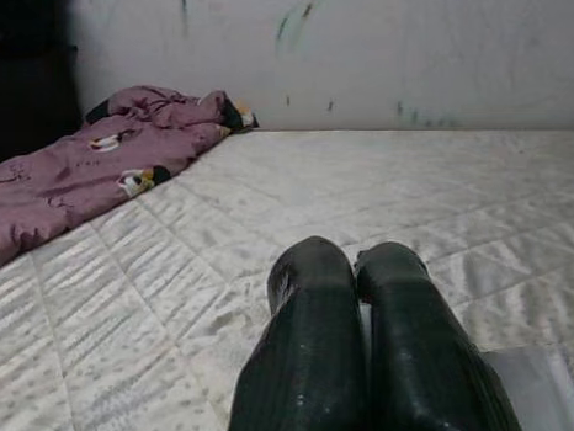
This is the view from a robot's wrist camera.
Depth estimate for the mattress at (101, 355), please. around 492 mm
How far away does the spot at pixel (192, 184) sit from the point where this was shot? around 1023 mm
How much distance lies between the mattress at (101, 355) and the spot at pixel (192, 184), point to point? around 566 mm
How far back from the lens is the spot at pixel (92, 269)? around 683 mm
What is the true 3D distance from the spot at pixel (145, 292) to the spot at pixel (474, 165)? around 688 mm
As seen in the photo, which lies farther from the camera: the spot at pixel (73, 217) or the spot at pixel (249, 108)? the spot at pixel (249, 108)
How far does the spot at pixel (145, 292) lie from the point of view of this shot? around 606 mm
